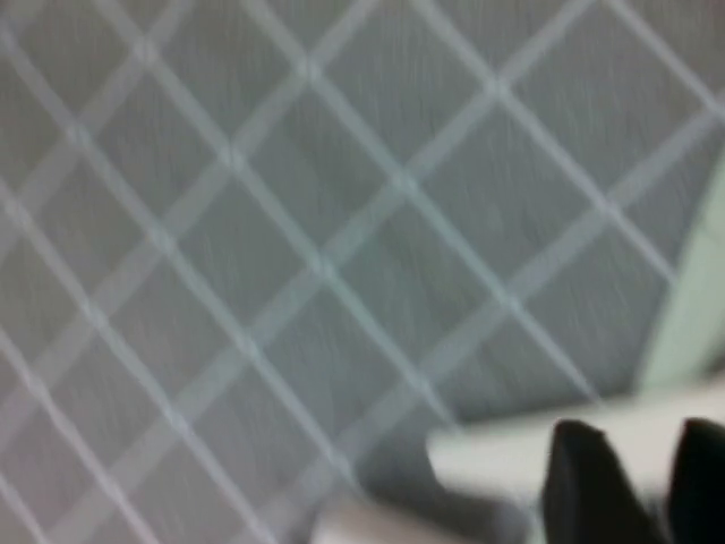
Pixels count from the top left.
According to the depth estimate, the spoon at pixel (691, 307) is 205 millimetres from the camera.
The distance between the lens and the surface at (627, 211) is 210 millimetres.
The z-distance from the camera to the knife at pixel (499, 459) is 219 millimetres.
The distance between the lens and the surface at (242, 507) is 256 millimetres.
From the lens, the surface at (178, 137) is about 255 millimetres away.
